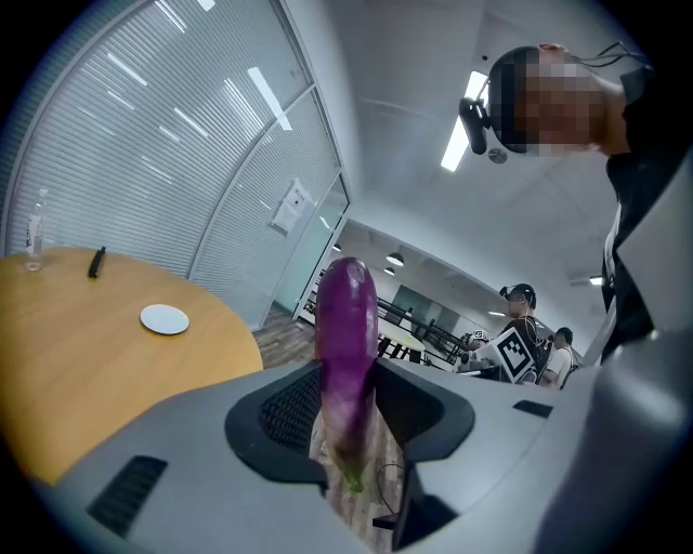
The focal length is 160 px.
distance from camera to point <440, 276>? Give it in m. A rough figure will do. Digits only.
3.93
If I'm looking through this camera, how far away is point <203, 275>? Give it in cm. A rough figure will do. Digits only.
94
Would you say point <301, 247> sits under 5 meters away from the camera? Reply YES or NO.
YES
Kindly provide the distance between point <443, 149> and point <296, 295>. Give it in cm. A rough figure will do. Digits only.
299
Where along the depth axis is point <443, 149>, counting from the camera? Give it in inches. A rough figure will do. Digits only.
62
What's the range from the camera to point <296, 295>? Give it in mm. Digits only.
2602
